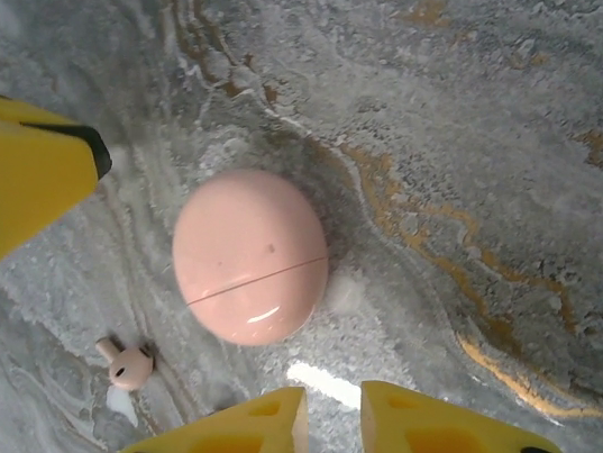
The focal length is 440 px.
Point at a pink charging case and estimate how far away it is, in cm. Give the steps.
Pixel: (250, 256)
Opposite edges: (238, 170), (263, 344)
Size in the image = sqrt((263 - 238)^2 + (344 - 170)^2) = 176 px
True size ≈ 4.8 cm
Depth = focal length * true size / size in the image = 440 * 4.8 / 176 = 12.0 cm
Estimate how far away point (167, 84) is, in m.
0.147
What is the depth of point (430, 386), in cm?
11.5
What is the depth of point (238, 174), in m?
0.116
